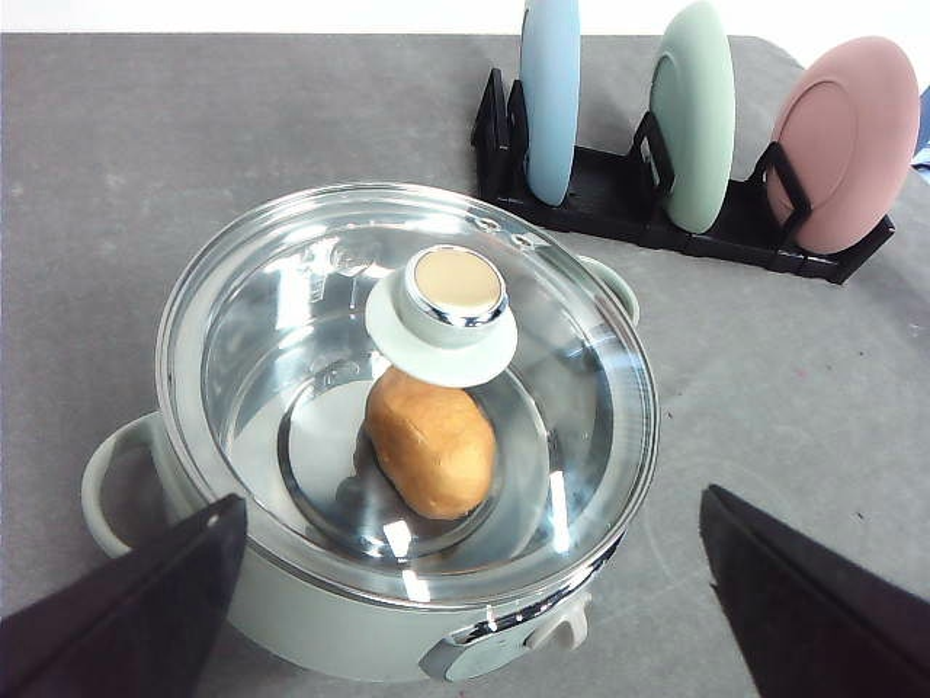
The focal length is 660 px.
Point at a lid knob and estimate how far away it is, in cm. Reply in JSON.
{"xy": [454, 298], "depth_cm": 27.8}
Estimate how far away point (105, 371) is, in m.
0.430
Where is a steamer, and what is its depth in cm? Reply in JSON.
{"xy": [95, 482], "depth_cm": 26.6}
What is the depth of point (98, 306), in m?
0.458
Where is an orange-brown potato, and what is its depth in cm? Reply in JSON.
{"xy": [432, 444], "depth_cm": 34.7}
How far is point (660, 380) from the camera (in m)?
0.559
